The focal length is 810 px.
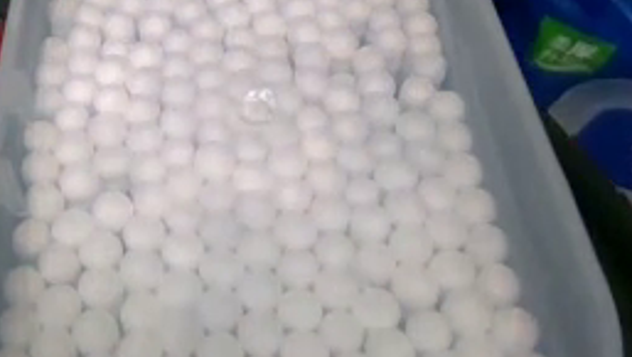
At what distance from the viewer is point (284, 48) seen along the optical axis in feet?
0.36

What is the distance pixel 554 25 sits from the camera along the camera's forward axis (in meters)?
0.24

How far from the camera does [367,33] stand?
113 mm

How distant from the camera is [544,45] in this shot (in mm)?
242

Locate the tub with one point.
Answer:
(281,161)

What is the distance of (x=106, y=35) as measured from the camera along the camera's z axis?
0.11m

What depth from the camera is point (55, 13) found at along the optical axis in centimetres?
10.8

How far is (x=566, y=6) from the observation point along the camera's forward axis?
0.24 meters

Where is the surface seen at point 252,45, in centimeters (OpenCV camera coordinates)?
(-0.9, -1.8, 10.9)

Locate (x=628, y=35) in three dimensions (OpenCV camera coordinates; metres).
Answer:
(0.085, -0.040, 0.238)

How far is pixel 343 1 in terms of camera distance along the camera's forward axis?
0.11m
